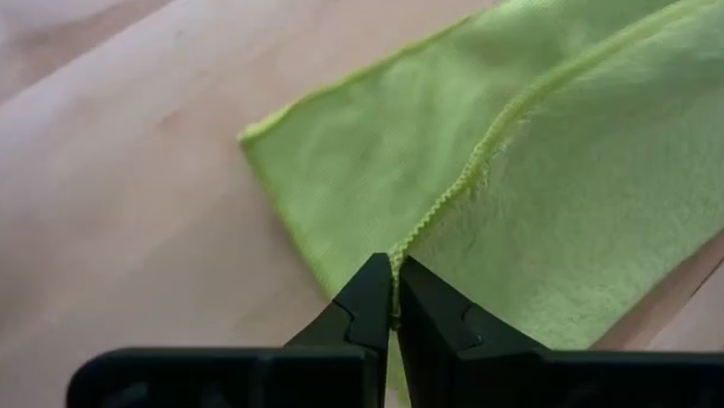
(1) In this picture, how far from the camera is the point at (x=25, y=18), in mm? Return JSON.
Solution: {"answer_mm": 168}
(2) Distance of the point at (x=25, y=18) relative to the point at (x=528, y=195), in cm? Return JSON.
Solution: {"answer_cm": 24.0}
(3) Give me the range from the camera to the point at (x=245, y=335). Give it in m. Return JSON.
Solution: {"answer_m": 0.163}
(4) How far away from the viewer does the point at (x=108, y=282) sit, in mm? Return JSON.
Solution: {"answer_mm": 159}
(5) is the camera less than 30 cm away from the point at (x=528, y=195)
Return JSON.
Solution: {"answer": true}
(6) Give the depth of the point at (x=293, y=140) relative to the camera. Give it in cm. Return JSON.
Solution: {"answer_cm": 17.6}
